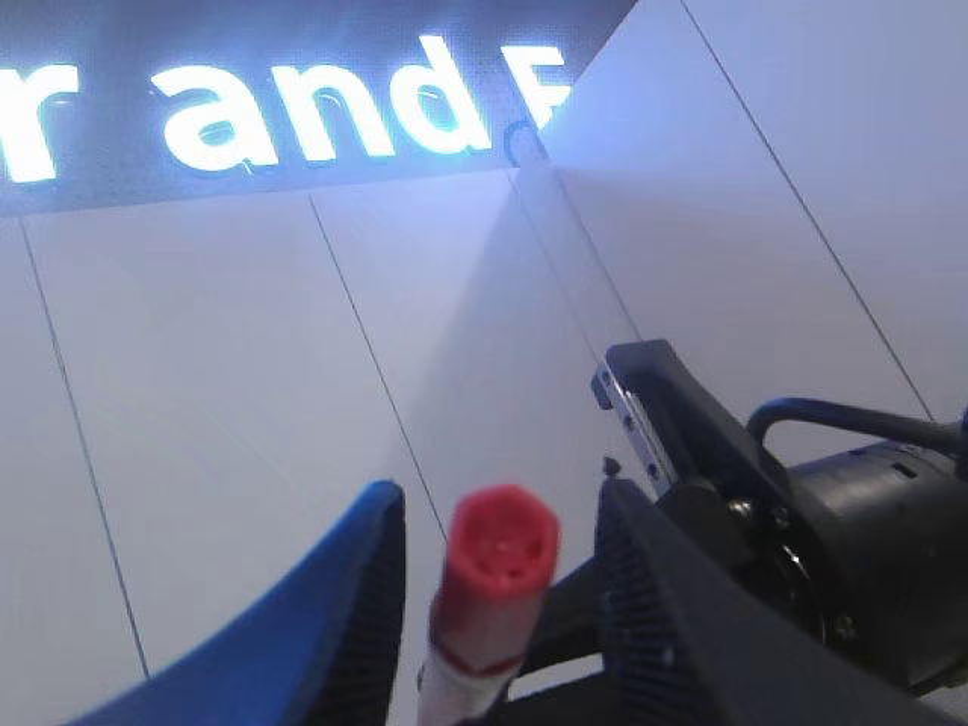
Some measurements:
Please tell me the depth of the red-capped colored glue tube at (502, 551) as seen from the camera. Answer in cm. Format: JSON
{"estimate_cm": 8}
